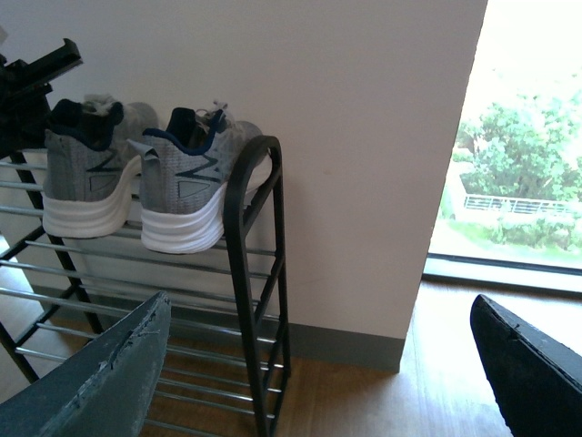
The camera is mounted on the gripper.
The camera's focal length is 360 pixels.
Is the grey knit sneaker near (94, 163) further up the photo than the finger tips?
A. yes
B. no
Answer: A
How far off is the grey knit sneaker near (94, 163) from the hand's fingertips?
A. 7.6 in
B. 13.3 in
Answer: B
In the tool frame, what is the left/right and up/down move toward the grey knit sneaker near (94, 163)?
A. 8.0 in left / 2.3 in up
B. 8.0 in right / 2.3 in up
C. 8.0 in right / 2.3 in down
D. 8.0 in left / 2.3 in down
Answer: D
